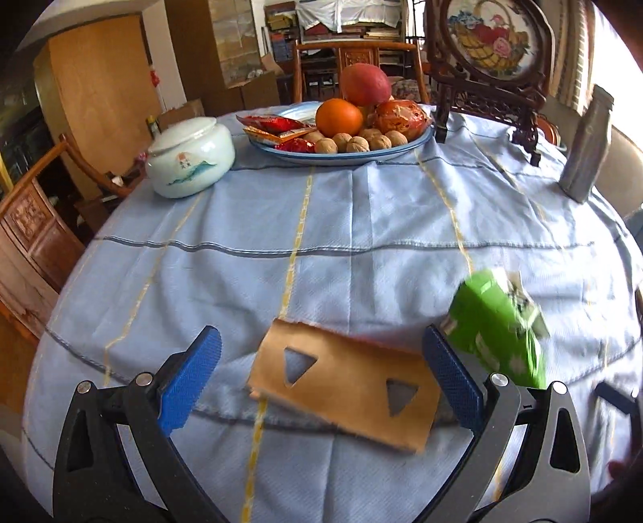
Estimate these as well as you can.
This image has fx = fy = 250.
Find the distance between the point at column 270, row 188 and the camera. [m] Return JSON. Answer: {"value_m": 0.288}
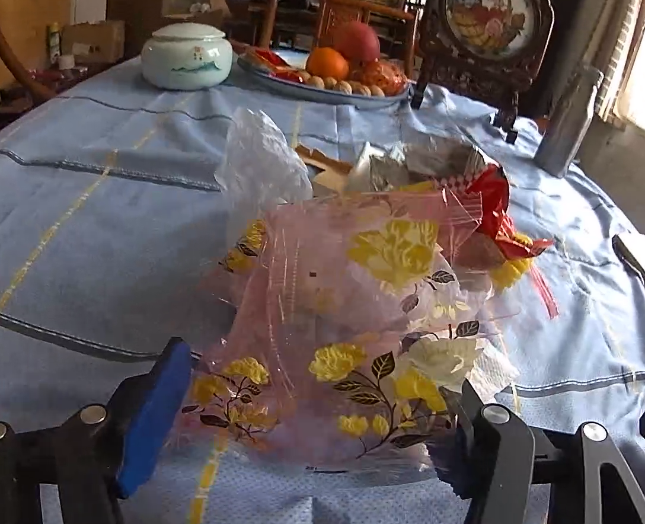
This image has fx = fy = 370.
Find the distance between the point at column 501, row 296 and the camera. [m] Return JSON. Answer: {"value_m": 0.253}
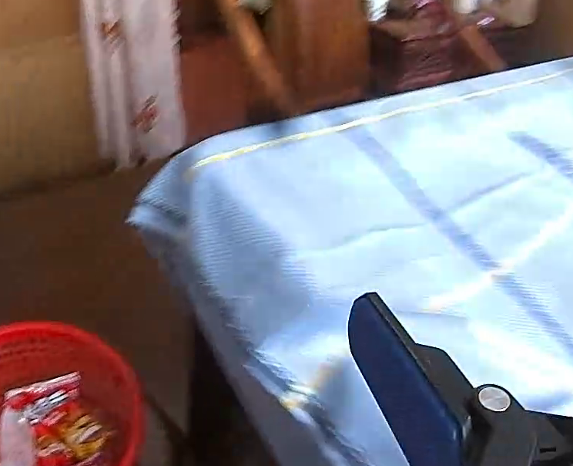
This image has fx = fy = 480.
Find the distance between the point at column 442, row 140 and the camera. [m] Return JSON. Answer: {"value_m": 0.366}
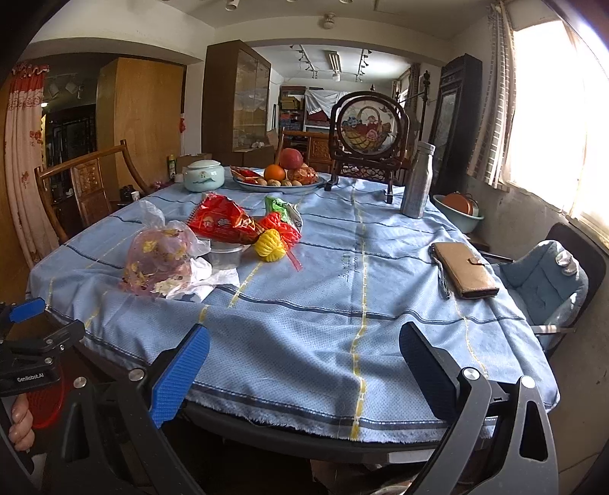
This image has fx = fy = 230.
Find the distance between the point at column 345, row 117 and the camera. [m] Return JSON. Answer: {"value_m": 0.661}
